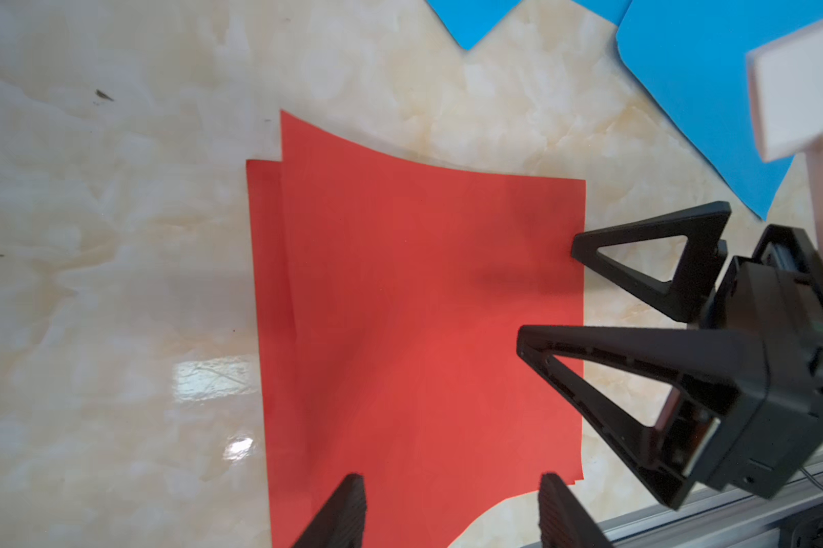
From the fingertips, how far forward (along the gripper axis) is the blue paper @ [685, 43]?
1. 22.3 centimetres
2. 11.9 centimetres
1
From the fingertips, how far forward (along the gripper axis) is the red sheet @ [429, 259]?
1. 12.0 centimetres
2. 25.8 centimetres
1
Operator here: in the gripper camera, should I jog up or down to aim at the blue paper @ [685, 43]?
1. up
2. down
1
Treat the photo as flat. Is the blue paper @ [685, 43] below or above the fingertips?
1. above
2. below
1
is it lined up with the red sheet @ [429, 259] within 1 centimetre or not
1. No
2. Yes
1
